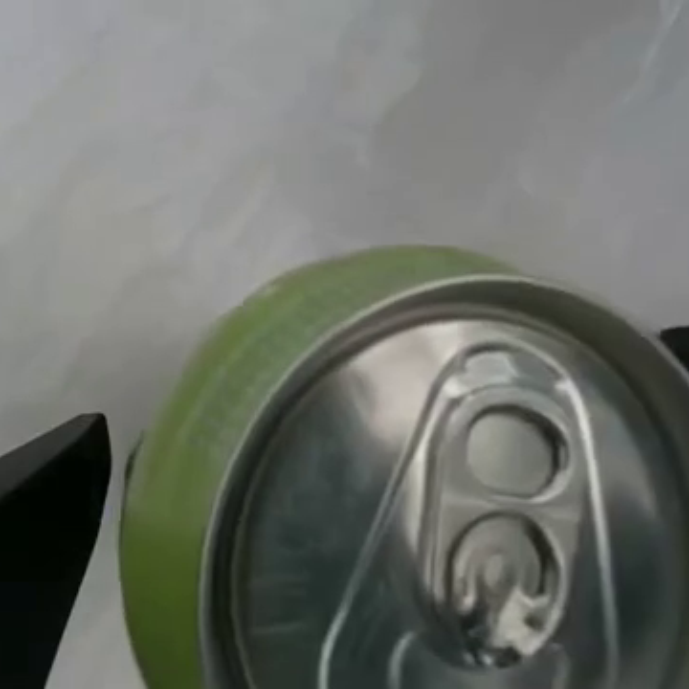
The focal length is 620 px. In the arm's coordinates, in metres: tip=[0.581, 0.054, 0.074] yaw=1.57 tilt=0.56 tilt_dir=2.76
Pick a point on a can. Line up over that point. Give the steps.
Can: at (437, 510)
Where the gripper would land: (333, 452)
Gap right in the picture ≈ -0.003 m
Gap up in the picture ≈ -0.006 m
Picture right, in the arm's axes = (cos(yaw), sin(yaw)) = (cos(1.57), sin(1.57)) = (0.001, 1.000)
Picture up, in the arm's axes = (-sin(yaw), cos(yaw)) = (-1.000, 0.001)
Move = gap right · picture right + gap up · picture up = -0.003 · (0.001, 1.000) + (-0.006) · (-1.000, 0.001) = (0.006, -0.003) m
New position = tip + move = (0.581, 0.054) + (0.006, -0.003) = (0.587, 0.051) m
Distance to move = √(0.006² + (-0.003)²) = 0.007 m
Already lined up (within 0.02 m)? 0.007 < 0.02, so yes
